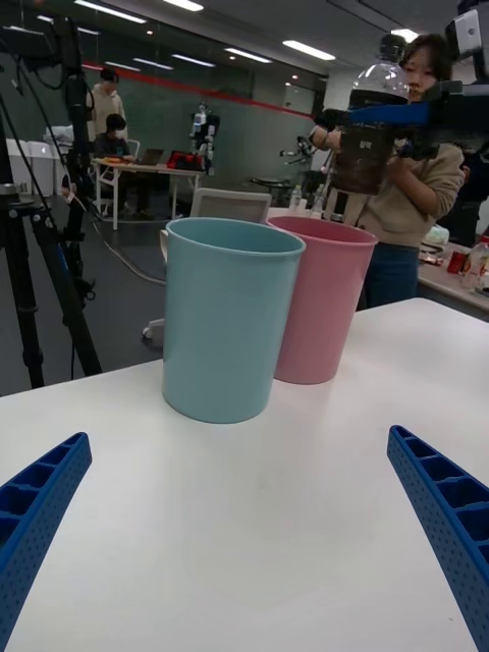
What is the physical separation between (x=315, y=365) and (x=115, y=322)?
7.015 feet

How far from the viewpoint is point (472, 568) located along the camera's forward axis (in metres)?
0.097

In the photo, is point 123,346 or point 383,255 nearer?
point 383,255

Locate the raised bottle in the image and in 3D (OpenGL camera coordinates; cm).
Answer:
[364,132], at (13.5, 21.8, -44.3)

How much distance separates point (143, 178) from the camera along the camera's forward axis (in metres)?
4.573

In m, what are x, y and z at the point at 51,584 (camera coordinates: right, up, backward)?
(-0.131, -0.176, -0.272)

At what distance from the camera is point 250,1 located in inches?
169.12

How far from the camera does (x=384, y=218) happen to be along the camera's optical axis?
1420 millimetres

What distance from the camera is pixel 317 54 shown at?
525.9 centimetres

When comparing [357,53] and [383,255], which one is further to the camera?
[357,53]

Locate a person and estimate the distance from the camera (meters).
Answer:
(414,204), 1.374 meters

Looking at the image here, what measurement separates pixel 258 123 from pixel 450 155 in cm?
485.3

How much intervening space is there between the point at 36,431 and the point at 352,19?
218.61 inches

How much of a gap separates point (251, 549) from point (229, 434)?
0.138 metres

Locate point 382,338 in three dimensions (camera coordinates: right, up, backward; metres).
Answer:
(0.268, -0.020, -0.768)

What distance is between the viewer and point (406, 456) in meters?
0.136

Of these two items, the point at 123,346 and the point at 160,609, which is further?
the point at 123,346

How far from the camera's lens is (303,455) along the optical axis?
16.92 inches

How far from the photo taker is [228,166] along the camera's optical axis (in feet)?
18.112
